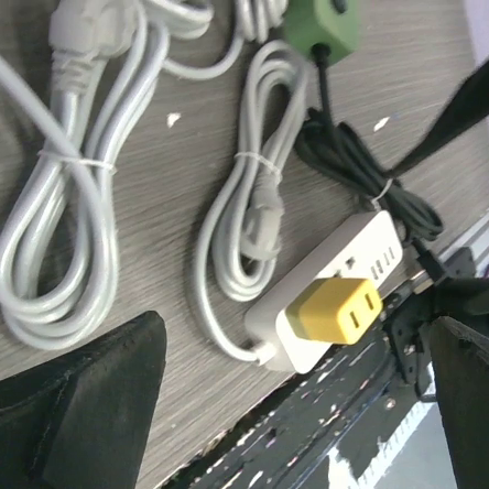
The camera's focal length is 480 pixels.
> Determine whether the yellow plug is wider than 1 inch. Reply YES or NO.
YES.
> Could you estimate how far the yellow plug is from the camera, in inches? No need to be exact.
11 inches.
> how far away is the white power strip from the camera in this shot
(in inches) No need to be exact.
14 inches.
